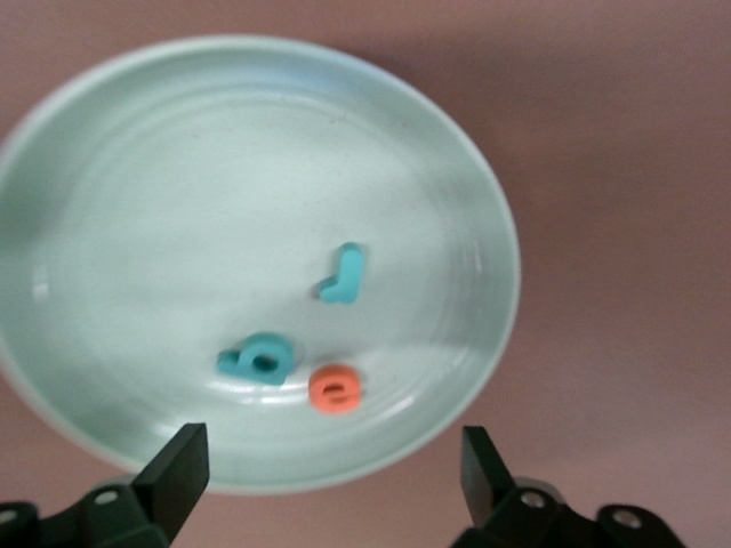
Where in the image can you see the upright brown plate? upright brown plate not visible
Tell me how far into the scene the green plate at x=479, y=204 sits, measured from the camera. Round it. 0.17m
